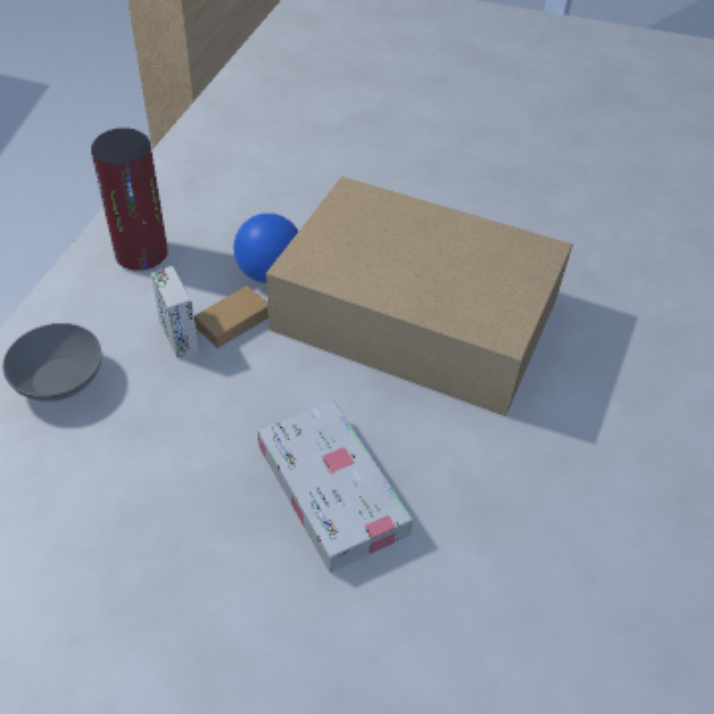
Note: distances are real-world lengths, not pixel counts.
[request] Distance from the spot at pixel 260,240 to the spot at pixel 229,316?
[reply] 75 millimetres
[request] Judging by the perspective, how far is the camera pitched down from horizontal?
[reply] 48 deg
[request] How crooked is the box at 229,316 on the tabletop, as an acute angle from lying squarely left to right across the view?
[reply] 43 deg
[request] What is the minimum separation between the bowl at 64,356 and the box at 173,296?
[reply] 60 millimetres
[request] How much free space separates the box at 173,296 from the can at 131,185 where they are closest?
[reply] 72 millimetres
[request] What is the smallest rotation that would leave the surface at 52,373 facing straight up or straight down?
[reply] 1 deg
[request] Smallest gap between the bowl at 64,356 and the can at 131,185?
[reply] 104 millimetres
